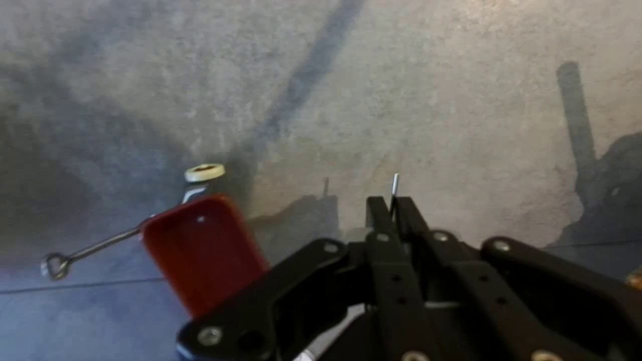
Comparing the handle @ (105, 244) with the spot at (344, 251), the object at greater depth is the handle @ (105, 244).
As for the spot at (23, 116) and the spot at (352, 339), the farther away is the spot at (23, 116).
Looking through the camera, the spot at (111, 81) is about 200 millimeters away.
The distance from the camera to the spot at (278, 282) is 103 millimeters.
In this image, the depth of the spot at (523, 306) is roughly 87 millimeters.
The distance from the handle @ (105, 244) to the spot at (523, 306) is 204 millimeters.
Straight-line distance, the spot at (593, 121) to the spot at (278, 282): 220 millimeters.
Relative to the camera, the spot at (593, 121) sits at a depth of 220 millimeters.
